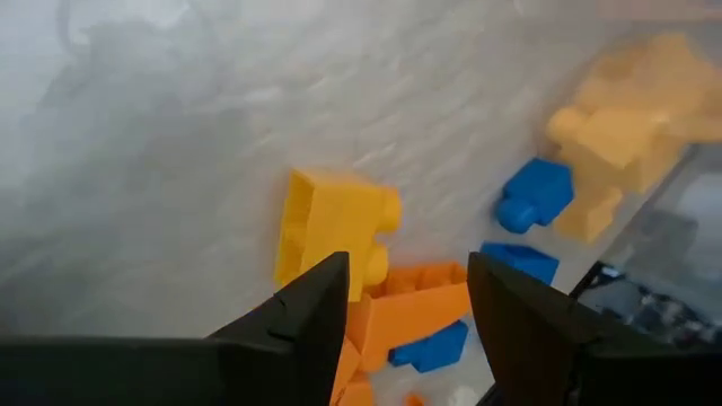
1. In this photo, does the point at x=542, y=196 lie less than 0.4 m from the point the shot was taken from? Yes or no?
yes
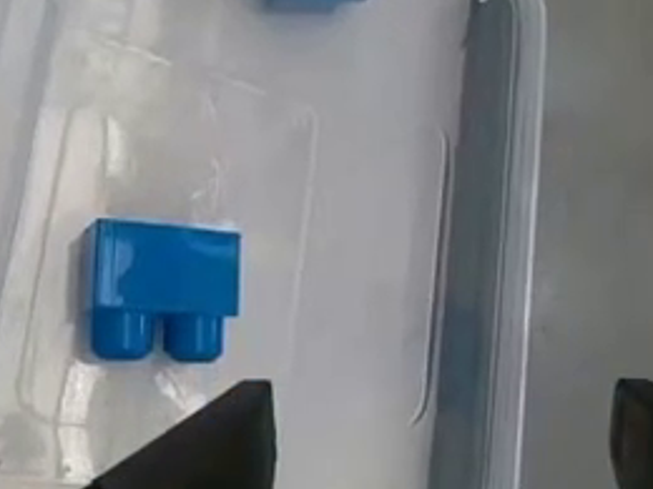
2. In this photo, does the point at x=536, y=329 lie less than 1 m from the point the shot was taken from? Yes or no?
no
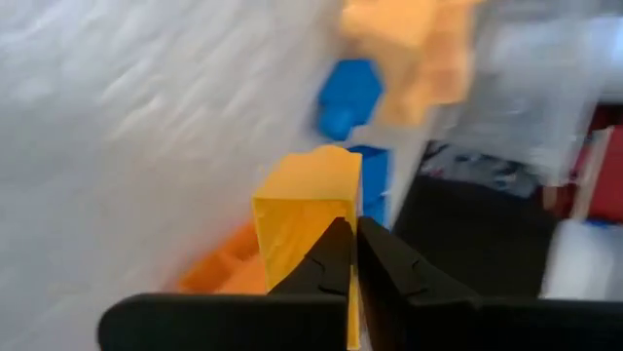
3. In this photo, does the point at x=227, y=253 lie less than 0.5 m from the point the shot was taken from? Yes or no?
yes
